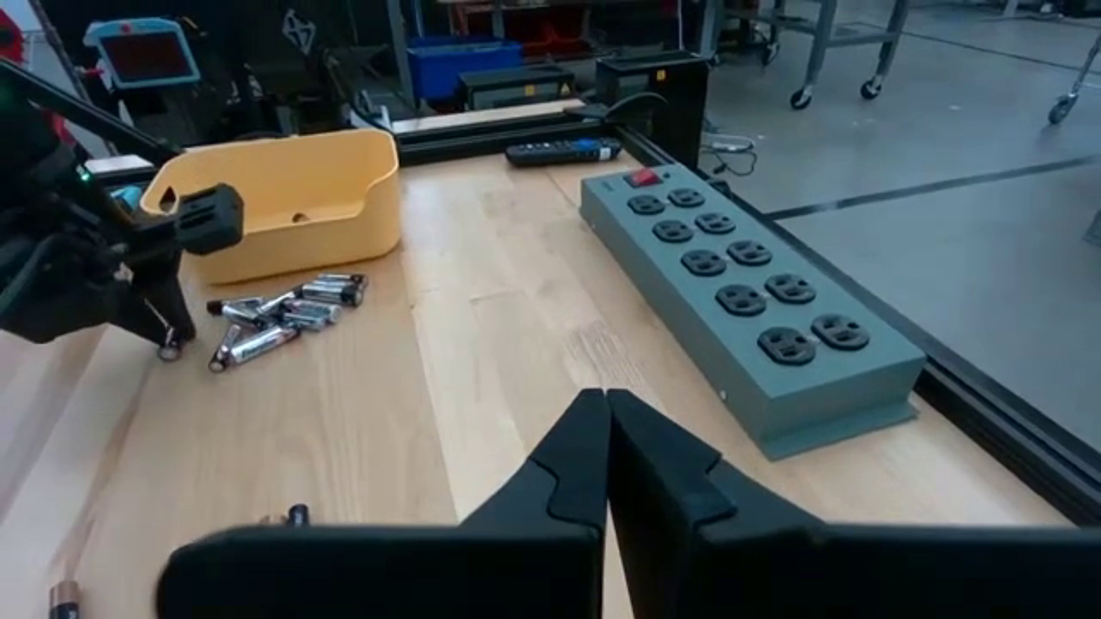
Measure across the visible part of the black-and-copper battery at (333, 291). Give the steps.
True size ≈ 5.3 cm
Edges: (300, 287), (362, 296)
Size in pixels = √((362 − 300)² + (296 − 287)²) = 63 px
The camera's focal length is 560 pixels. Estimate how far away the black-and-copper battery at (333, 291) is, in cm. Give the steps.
Depth = focal length × true size ÷ size in pixels = 560 × 5.3 ÷ 63 = 47.1 cm
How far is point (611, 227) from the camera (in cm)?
48.6
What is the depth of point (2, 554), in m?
0.287
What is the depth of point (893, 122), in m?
2.996
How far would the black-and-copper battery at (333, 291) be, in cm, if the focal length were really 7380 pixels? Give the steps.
Depth = focal length × true size ÷ size in pixels = 7380 × 5.3 ÷ 63 = 620.9 cm
